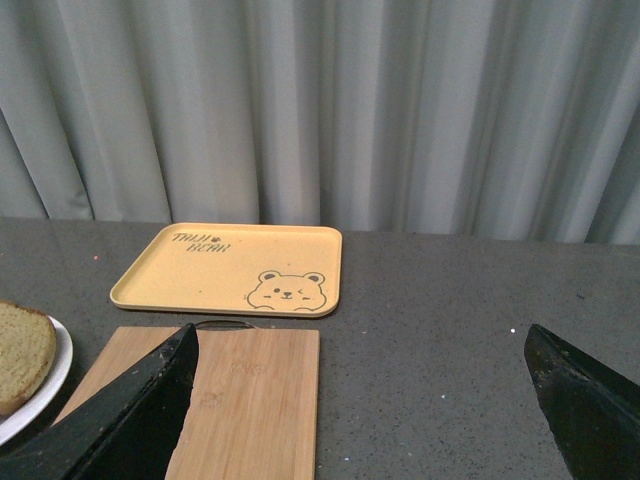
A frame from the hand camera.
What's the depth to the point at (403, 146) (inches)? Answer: 26.9 inches from the camera.
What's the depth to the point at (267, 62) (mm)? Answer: I'd estimate 603 millimeters.
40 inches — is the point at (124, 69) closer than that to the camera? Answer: yes
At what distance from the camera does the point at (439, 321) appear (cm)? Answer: Estimated at 50.5 centimeters.
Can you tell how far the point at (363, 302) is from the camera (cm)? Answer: It's about 54.1 centimeters away.
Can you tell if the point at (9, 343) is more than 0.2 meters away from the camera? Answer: yes
